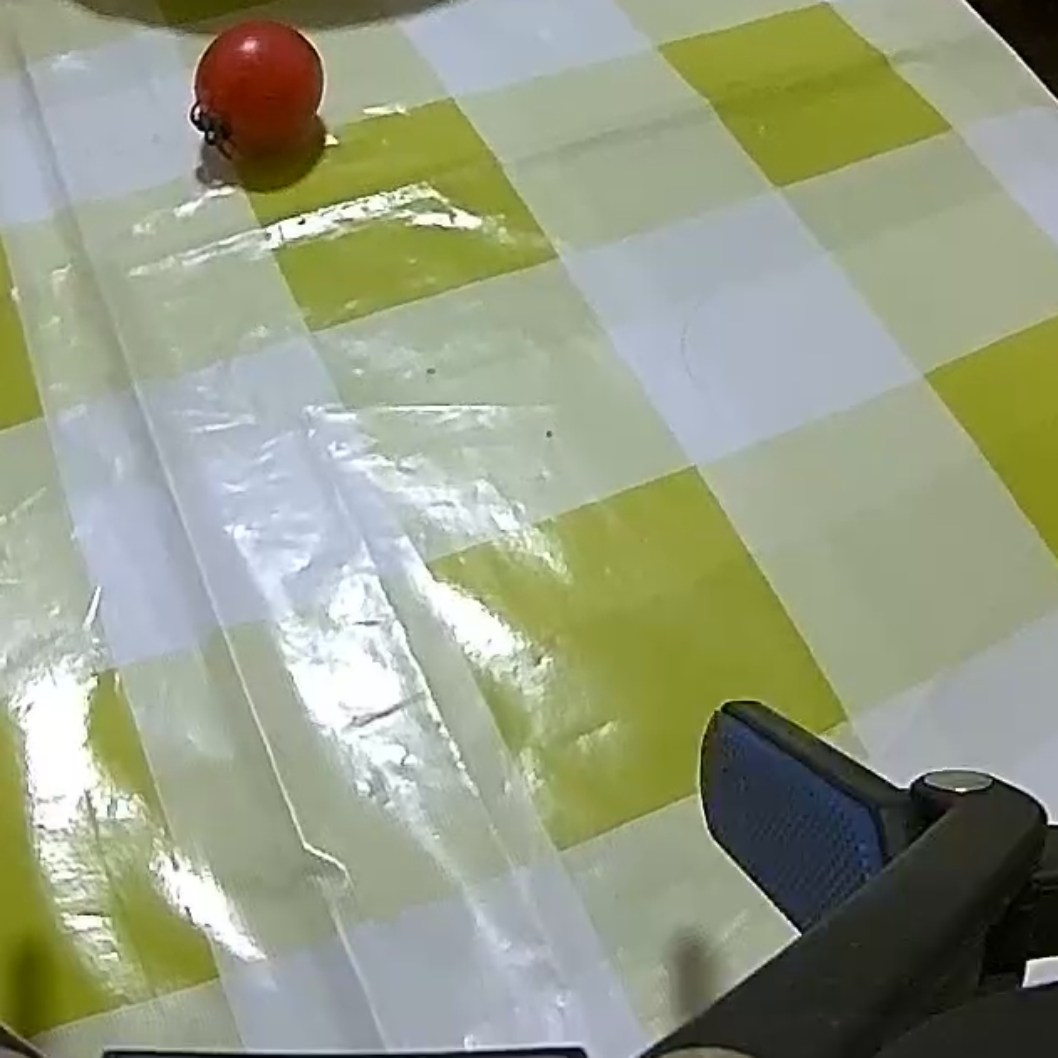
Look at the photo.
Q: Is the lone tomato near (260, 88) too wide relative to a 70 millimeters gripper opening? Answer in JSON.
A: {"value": false}
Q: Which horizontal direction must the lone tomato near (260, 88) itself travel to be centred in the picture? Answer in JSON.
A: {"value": "right"}
